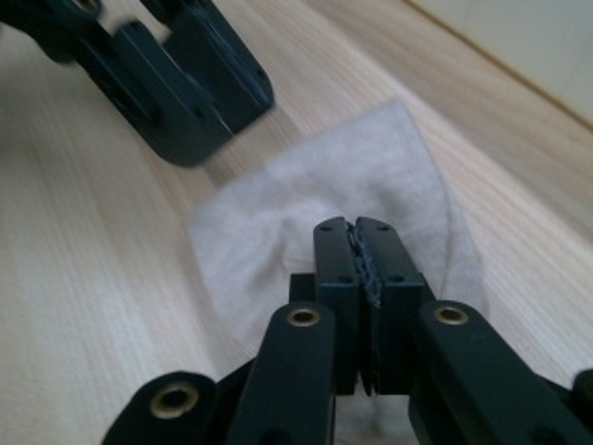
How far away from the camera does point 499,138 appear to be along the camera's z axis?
162 millimetres

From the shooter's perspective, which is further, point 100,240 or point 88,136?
point 88,136

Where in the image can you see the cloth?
(341, 171)

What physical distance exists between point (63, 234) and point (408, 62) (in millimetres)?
170

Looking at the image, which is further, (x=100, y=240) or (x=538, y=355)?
(x=100, y=240)

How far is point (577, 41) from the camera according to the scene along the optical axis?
143mm

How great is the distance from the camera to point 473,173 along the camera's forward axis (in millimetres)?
155

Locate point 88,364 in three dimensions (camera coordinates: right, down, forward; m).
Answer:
(-0.068, 0.047, 0.134)

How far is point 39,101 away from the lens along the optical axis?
0.207 metres

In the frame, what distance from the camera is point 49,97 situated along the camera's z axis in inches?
8.19

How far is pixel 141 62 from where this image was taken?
0.110 m

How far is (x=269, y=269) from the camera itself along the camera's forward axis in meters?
0.112

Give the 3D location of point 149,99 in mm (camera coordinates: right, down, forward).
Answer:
(-41, -35, 116)

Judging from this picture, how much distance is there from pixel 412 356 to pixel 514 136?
13.0 centimetres

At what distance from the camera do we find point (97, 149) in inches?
7.27

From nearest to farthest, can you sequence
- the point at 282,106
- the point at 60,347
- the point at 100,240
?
the point at 60,347 < the point at 100,240 < the point at 282,106

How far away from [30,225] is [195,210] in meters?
0.069

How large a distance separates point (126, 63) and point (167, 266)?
2.76 inches
